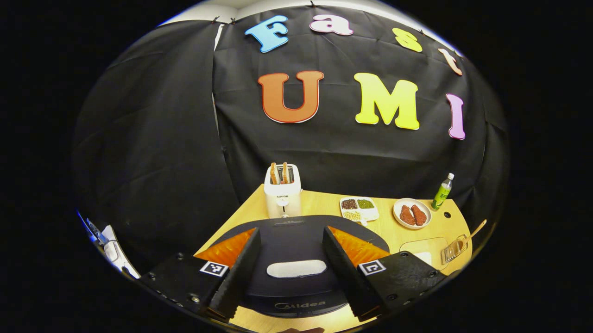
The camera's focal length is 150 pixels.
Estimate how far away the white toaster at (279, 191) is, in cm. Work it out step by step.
Actual span ≈ 11.5 cm
Edge pixels: (264, 193), (301, 189)
Span in the image = √((301 - 264)² + (193 - 189)²) = 37 px
Depth = focal length · actual span / span in the image = 150 · 11.5 / 37 = 46.6 cm
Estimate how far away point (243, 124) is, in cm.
71.4
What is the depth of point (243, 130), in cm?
72.8
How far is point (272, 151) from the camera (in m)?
0.76
